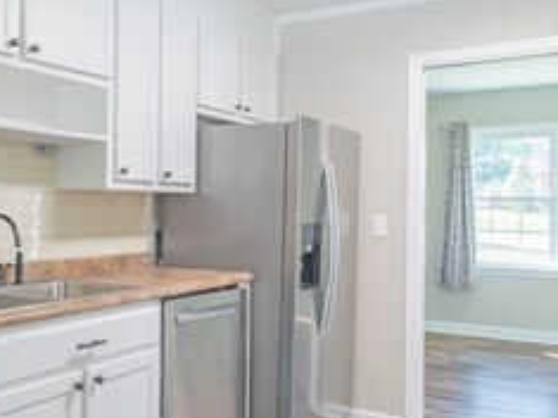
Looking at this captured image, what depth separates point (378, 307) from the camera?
3893 millimetres

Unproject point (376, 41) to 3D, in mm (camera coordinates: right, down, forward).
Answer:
(538, -972, 3971)

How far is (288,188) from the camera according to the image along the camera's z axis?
3.17 metres

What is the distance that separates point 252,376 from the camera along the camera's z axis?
321 cm

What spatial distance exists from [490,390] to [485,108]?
10.2ft

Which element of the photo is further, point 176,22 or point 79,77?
point 176,22

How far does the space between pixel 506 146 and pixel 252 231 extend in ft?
14.2

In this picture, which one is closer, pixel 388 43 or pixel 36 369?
pixel 36 369

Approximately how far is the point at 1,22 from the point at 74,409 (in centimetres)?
135

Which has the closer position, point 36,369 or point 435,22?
point 36,369

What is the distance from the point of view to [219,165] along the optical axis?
10.9 ft

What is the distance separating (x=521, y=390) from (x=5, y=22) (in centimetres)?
410

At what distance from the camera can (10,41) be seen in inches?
88.2

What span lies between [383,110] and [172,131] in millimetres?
1383

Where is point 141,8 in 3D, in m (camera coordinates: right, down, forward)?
(-0.63, -0.90, 2.93)

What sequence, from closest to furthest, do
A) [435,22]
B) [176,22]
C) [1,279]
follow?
[1,279], [176,22], [435,22]

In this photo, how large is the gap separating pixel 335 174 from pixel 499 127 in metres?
3.69

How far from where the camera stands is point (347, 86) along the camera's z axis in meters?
4.04

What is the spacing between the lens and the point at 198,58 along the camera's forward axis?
3351mm

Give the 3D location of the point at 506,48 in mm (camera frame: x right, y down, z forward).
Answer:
(1159, -834, 3647)

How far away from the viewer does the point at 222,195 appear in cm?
332

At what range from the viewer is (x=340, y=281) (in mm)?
3694

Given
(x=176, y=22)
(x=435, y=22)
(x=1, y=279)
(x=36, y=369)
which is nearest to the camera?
(x=36, y=369)
